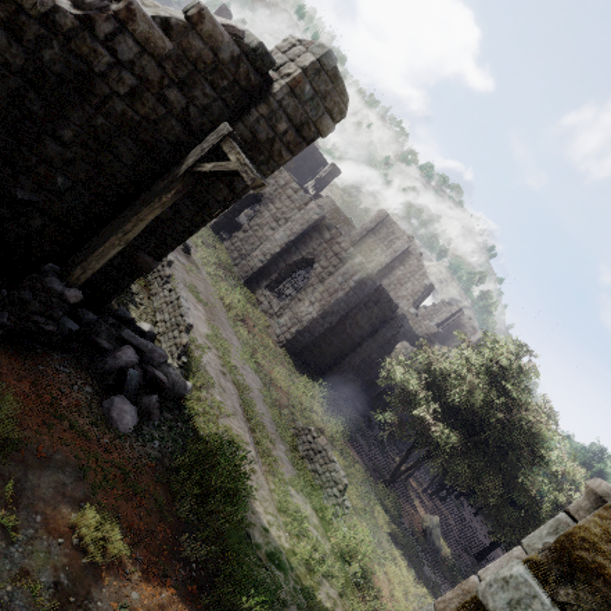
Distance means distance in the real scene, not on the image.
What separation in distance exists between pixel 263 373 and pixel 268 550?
8.67m

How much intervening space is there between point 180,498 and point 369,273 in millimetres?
14702

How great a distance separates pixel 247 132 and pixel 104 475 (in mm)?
6397

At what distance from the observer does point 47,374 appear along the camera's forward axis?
303 inches

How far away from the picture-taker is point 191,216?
9.48 metres

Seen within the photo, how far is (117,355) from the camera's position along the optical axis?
29.7ft

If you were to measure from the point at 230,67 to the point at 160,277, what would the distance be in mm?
7518

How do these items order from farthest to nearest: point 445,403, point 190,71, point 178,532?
point 445,403
point 190,71
point 178,532

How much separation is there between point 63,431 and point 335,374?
19.5 meters

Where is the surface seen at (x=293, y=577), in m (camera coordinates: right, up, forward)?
(-0.21, -5.55, 8.96)

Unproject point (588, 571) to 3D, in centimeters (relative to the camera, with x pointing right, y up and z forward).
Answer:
(264, -249, 378)

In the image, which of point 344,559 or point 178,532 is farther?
point 344,559

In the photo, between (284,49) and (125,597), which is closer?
(125,597)

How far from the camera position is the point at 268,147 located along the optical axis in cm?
906

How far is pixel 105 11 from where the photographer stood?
23.2 feet

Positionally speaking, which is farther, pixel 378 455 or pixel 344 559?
pixel 378 455

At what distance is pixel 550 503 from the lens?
2009 centimetres

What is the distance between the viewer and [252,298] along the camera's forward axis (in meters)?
23.9

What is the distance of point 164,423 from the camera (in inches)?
370

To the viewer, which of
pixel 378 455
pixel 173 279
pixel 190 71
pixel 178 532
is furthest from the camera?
pixel 378 455

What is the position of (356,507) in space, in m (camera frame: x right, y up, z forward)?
(1.85, -7.07, 15.13)

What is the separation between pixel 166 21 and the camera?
735cm

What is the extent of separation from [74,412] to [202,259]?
1452 cm
